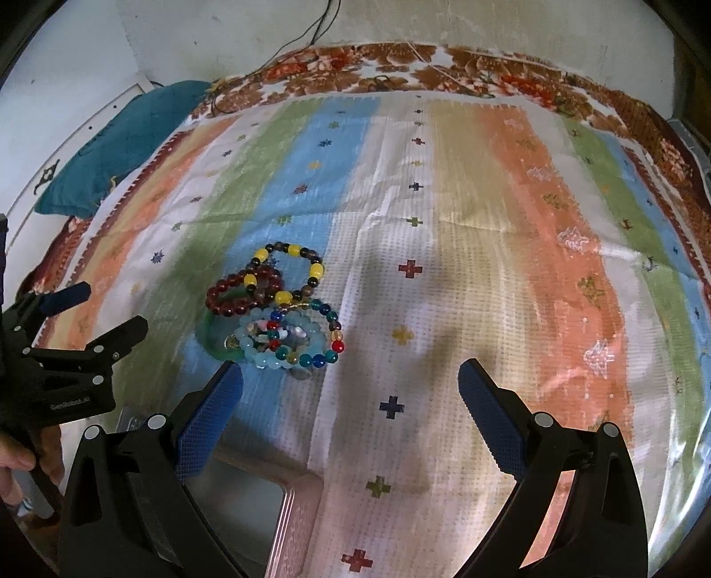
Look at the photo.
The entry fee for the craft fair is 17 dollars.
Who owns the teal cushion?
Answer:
I can't tell who owns it from the photo.
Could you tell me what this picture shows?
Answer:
A gripper with two dark jaws hovers over a colorful striped cloth holding a small pile of beaded bracelets, with a pinkish-rimmed container at the bottom and a teal cushion in the back.
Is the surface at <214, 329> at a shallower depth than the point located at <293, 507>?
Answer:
no
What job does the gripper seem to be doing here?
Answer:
It seems to be getting ready to pick up beaded bracelets, perhaps to put them in the container.
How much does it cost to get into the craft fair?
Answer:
It costs 17 dollars to get in.
